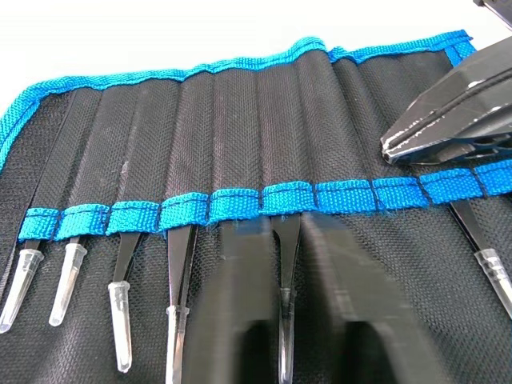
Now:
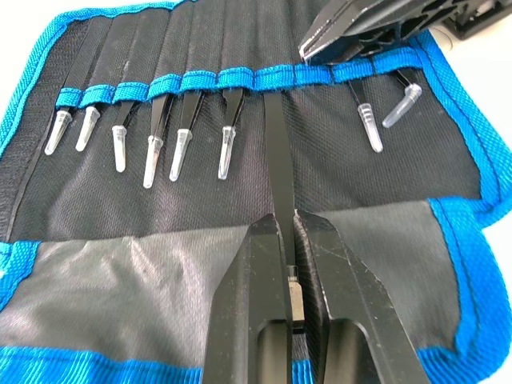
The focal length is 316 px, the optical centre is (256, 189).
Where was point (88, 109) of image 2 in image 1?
[69, 247]
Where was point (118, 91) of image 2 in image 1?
[114, 216]
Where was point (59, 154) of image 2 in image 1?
[21, 325]
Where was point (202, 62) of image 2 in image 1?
[237, 172]
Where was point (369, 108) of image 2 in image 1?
[495, 256]
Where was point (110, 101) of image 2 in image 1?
[103, 231]
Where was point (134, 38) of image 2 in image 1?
[133, 124]
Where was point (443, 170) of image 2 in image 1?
out of view
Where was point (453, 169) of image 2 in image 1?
out of view
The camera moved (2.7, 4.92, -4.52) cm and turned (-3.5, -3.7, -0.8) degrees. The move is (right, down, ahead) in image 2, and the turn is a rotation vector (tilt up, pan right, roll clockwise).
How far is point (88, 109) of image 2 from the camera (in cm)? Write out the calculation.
Match in image 1: (69, 247)
Lens distortion: small
Corrected for the turn = (69, 247) rotated by (3.5, 3.7, 0.8) degrees = (96, 223)
Shift in y = 223 − 109 = 114 px
Pixels from centre = 223 − 189 = 34 px
Depth = (focal length × move down − pixels from centre × move ahead) / shift = (316 × 4.92 − 34 × (-4.52)) / 114 = (1554.72 − (-153.68)) / 114 = 1708.4 / 114 = 15.0 cm
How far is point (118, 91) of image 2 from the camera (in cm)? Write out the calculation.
Match in image 1: (114, 216)
Lens distortion: small
Corrected for the turn = (114, 216) rotated by (3.5, 3.7, 0.8) degrees = (138, 194)
Shift in y = 194 − 91 = 103 px
Pixels from centre = 194 − 189 = 5 px
Depth = (focal length × move down − pixels from centre × move ahead) / shift = (316 × 4.92 − 5 × (-4.52)) / 103 = (1554.72 − (-22.6)) / 103 = 1577.32 / 103 = 15.3 cm
